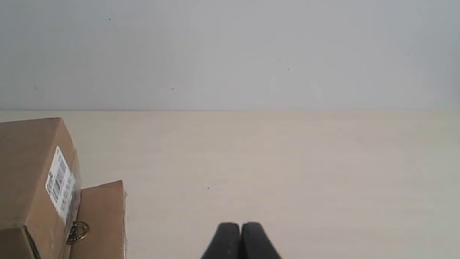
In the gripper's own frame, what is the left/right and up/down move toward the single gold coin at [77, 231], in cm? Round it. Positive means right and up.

[-17, -15]

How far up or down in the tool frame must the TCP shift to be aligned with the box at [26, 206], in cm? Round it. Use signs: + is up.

-7

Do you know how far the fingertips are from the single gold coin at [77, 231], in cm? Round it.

33

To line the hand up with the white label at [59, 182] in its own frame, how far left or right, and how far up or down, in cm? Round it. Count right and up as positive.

[-16, -8]

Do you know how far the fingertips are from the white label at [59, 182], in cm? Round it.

29

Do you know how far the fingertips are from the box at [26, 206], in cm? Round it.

22

